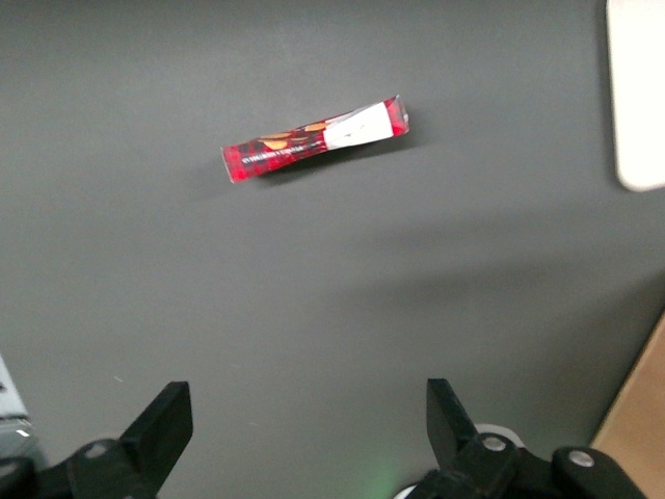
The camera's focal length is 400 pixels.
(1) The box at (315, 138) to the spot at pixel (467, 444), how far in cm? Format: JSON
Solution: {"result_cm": 38.4}
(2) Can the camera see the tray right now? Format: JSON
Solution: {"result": true}
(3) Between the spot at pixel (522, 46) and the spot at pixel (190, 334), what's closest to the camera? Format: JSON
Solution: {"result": "spot at pixel (522, 46)"}
